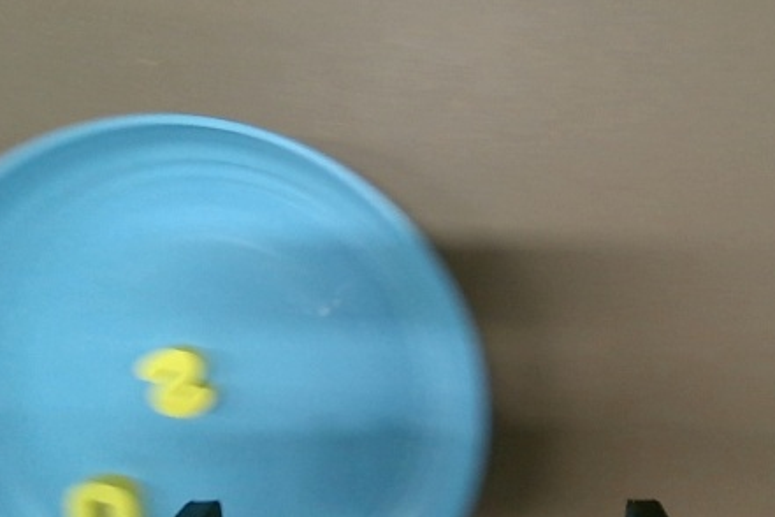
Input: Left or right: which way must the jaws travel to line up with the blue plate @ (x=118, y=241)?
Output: Left
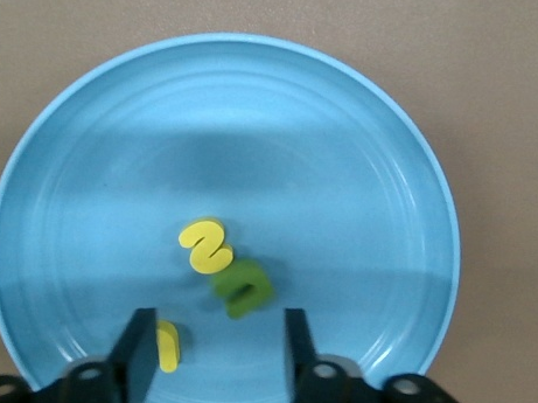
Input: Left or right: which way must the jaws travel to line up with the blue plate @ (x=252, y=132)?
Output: Right
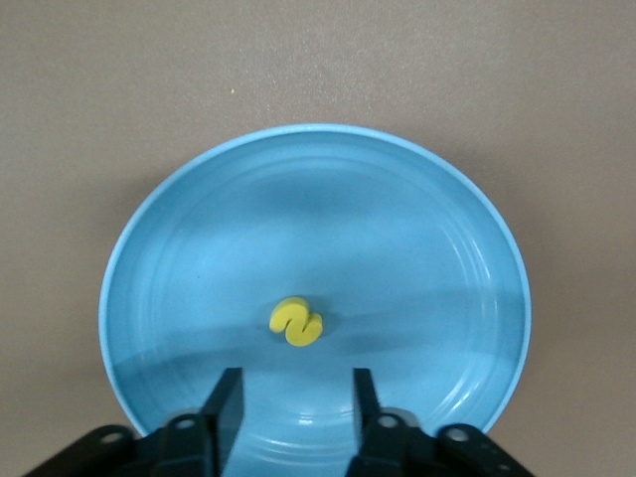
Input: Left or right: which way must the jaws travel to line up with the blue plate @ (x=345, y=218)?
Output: Right
